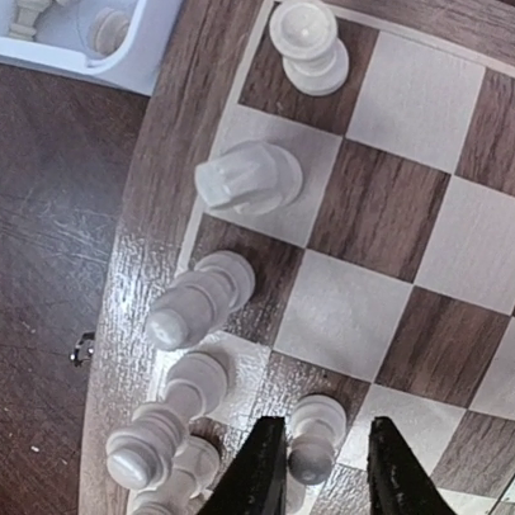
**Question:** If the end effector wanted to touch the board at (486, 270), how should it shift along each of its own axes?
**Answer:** 4.3cm to the right, 2.8cm up and 3.0cm forward

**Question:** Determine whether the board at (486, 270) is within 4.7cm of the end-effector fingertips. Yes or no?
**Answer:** No

